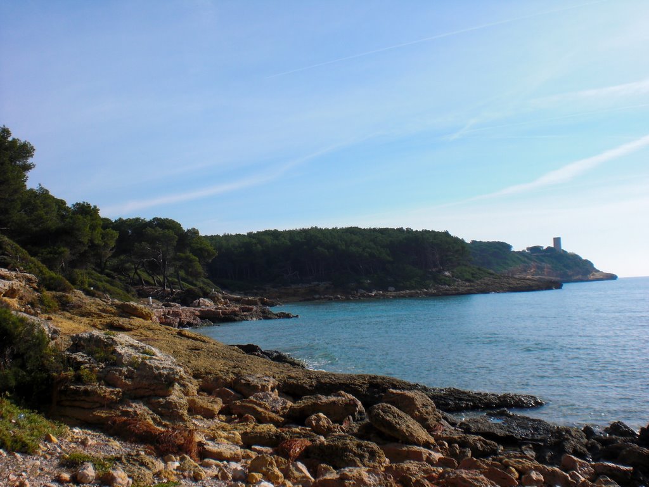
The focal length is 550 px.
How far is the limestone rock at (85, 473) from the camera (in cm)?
669.9
